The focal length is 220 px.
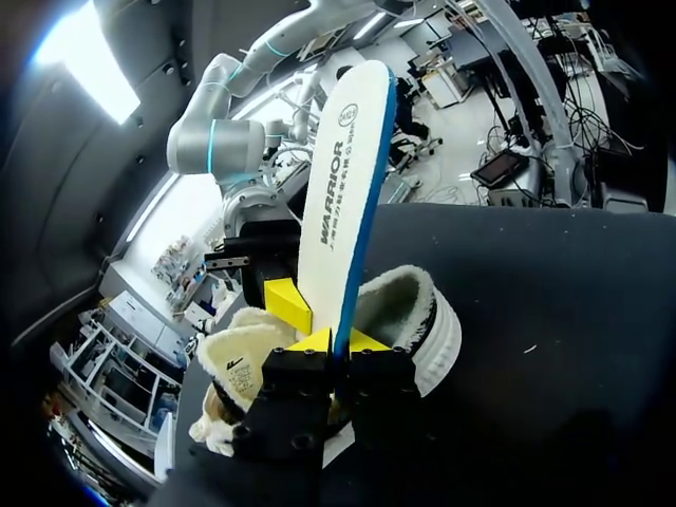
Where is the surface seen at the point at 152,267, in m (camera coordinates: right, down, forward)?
(-4.012, 0.418, 3.523)

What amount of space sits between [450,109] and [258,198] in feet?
13.065

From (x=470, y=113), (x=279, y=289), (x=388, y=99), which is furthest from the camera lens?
(x=470, y=113)

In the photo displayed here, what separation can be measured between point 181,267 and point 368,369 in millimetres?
5064

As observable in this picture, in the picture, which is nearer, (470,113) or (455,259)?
(455,259)

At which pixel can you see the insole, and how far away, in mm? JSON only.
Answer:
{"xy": [344, 181], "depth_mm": 93}

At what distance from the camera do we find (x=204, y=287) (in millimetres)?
3800

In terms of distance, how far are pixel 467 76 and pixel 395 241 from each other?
4738mm

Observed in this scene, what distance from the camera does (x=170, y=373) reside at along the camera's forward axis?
226.5 cm

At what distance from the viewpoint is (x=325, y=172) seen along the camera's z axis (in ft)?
0.361

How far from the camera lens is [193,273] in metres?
3.967

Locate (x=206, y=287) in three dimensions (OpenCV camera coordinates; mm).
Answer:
(-2648, 785, 3820)

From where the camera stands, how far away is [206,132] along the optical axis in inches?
10.16

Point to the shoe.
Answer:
[411, 317]

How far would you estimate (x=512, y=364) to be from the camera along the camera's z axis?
86 millimetres

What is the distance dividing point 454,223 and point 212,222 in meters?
4.756

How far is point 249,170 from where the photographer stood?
1.035ft

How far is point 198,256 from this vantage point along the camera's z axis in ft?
13.127

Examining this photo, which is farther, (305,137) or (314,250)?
(305,137)
